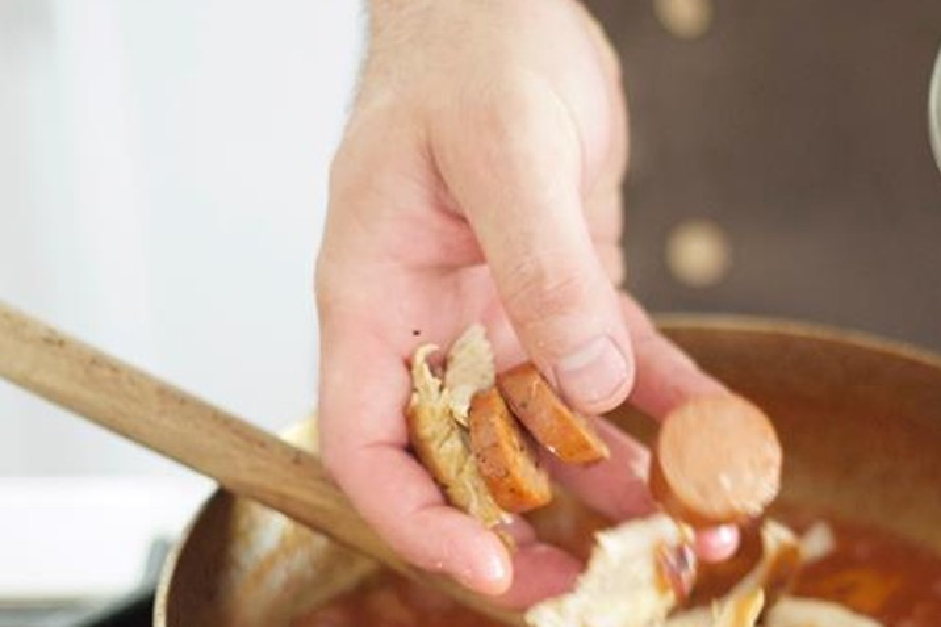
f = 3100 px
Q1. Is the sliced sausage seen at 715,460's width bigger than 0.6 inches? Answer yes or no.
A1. Yes

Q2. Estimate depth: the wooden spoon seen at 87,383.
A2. 30.6 inches

